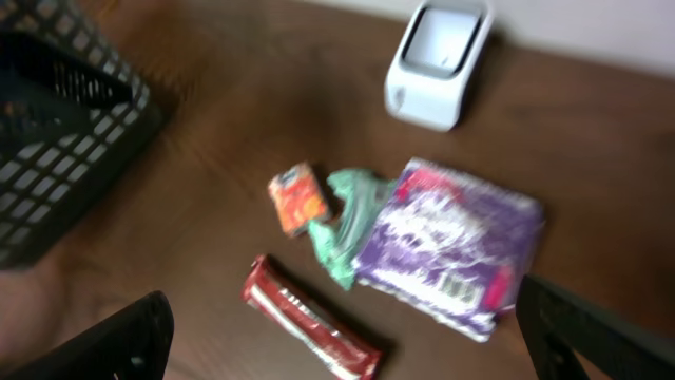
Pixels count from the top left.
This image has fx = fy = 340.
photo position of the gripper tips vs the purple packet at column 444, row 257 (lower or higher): lower
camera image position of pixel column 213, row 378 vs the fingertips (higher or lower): lower
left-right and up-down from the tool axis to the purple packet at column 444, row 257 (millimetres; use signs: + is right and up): 89, -95
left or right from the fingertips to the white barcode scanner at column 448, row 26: right
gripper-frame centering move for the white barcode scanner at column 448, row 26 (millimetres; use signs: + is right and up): 122, 78
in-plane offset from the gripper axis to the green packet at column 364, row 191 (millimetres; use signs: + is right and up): 29, -76
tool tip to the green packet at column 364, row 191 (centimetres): 25.8
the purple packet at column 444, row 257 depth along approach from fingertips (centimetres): 16.0
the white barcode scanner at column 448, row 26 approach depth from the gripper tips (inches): 13.3
